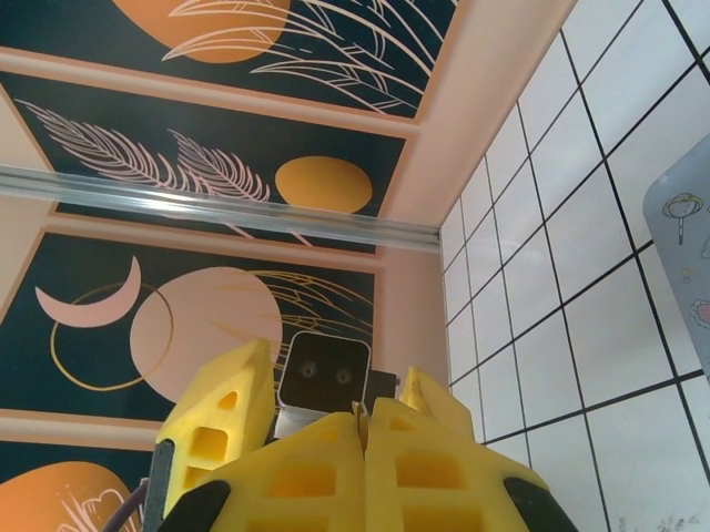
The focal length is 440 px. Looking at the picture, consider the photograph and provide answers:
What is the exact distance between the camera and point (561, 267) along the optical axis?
43.5 cm

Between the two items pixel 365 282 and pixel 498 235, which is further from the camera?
pixel 365 282

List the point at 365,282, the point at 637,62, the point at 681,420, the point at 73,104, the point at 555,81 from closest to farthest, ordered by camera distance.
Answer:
the point at 681,420 < the point at 637,62 < the point at 555,81 < the point at 73,104 < the point at 365,282

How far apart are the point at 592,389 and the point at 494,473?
0.363 meters

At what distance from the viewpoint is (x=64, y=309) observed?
0.725 meters

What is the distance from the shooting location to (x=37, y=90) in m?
0.644

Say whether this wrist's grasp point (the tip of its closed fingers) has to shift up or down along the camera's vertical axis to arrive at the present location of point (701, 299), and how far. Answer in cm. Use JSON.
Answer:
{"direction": "up", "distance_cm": 2.1}

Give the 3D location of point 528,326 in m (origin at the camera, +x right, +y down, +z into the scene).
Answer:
(0.192, 0.062, 0.482)

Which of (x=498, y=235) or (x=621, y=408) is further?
(x=498, y=235)

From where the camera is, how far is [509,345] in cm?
51.8

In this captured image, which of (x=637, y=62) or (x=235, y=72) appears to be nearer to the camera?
(x=637, y=62)

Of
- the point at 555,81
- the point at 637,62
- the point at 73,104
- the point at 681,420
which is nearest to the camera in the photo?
the point at 681,420

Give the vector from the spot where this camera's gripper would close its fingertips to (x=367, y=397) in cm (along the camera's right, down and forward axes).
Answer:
(0.4, 2.8, 12.3)

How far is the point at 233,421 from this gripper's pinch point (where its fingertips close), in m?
0.050

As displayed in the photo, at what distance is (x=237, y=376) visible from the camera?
12.4cm

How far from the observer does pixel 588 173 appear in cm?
41.1

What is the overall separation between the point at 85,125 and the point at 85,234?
0.199m

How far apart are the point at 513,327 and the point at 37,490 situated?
0.675m

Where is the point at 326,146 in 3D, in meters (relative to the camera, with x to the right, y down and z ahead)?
(-0.046, -0.204, 0.720)

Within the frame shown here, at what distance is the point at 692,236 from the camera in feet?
0.682

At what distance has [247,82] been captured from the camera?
24.34 inches

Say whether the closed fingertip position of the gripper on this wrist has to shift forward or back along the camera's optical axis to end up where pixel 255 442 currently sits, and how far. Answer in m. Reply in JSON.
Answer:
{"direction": "forward", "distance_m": 0.054}

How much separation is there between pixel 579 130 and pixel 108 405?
73.3 cm

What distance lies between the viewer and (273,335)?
0.765 metres

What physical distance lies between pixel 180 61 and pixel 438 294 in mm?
551

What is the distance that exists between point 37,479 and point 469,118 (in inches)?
31.80

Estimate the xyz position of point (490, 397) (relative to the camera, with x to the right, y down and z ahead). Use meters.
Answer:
(0.172, 0.160, 0.550)
